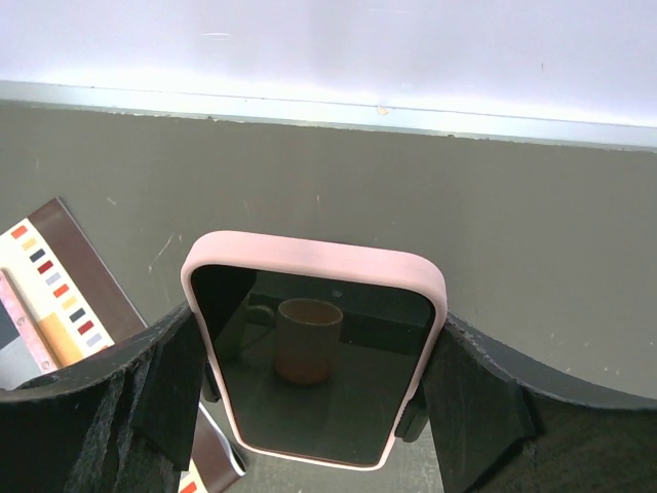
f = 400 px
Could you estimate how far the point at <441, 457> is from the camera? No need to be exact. 5 inches
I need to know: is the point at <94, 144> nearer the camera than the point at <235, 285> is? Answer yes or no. no
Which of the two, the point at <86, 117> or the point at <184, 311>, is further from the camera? the point at <86, 117>
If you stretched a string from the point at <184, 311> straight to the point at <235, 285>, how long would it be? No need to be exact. 1 inch
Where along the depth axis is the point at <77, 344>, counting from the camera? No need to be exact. 14 inches
